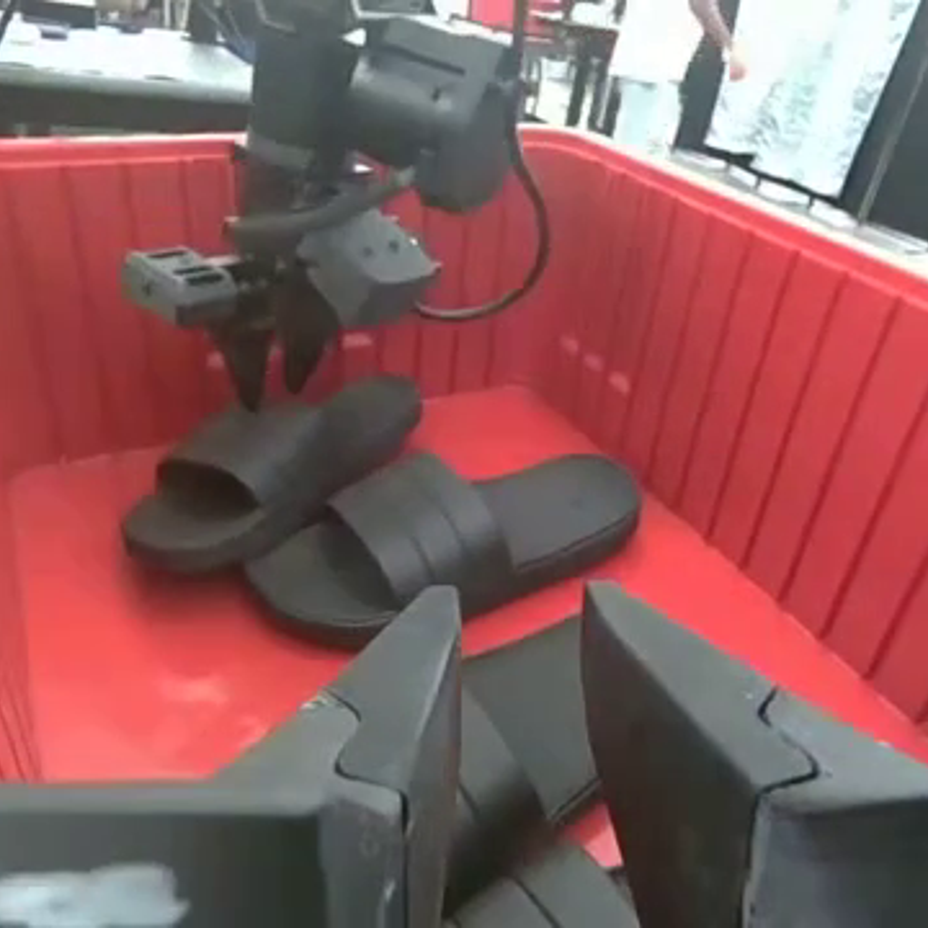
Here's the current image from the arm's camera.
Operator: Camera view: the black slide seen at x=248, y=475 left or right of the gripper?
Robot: Left.
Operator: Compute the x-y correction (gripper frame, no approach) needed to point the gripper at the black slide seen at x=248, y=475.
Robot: Left 11.7 cm and down 10.6 cm.
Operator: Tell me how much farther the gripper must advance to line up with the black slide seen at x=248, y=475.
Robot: 32.8 cm.
